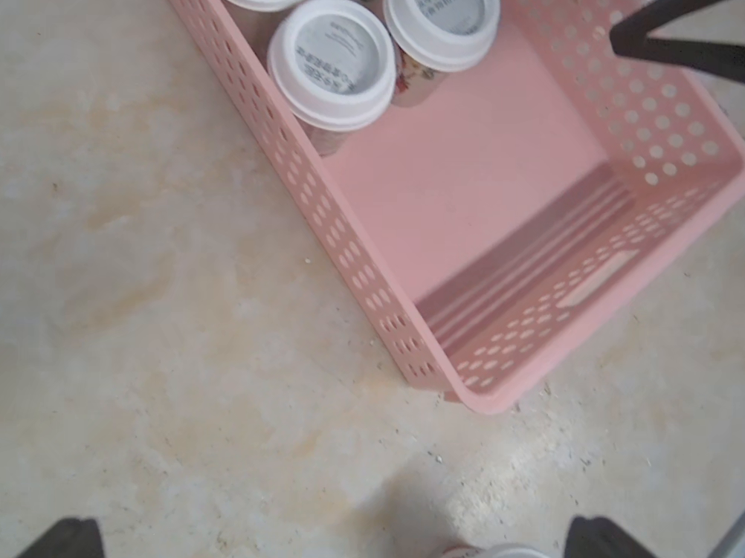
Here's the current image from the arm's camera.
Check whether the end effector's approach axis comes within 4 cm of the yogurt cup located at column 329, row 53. no
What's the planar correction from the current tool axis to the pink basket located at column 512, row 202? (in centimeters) 14.1 cm to the right and 5.0 cm down
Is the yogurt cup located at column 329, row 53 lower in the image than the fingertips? no
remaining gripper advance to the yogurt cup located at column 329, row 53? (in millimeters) approximately 233 mm
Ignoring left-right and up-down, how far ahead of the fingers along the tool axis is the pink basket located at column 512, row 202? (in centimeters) approximately 26.9 cm
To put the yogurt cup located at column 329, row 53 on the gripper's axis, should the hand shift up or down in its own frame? up
